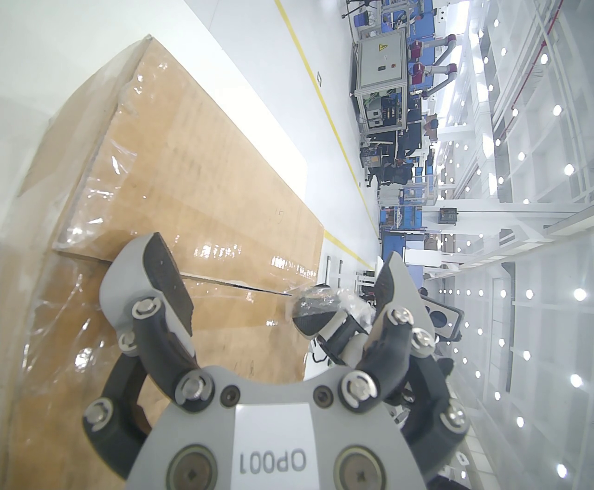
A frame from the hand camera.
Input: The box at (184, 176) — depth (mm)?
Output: approx. 124 mm
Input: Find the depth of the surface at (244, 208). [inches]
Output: approx. 7 in
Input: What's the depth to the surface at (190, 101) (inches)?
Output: approx. 5 in
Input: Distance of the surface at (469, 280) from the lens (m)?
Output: approx. 7.02 m
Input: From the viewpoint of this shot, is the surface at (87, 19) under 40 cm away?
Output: yes
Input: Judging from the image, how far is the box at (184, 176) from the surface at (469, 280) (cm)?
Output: approx. 937 cm
